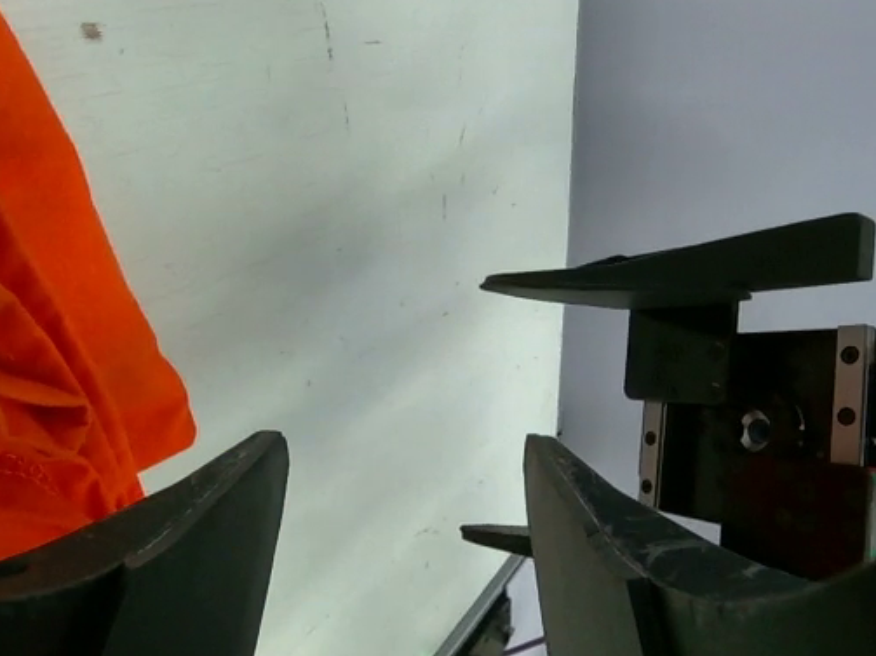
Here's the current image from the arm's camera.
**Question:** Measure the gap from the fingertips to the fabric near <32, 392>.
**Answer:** From the fingertips, the distance to the fabric near <32, 392> comes to 9.7 centimeters.

